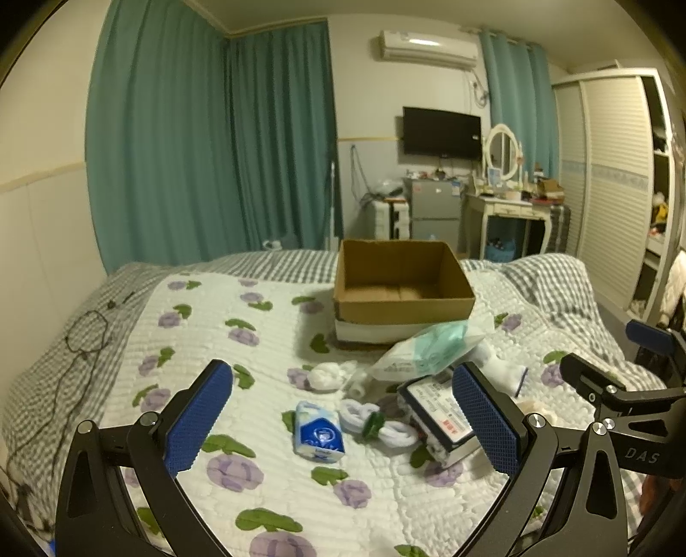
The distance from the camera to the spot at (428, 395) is eleven inches.
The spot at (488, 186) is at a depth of seventy-four inches.
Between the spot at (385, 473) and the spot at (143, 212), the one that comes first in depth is the spot at (385, 473).
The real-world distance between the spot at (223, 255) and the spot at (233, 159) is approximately thirty-six inches.
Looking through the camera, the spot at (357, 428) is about twelve inches away.
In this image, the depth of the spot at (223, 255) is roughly seventy-five inches.
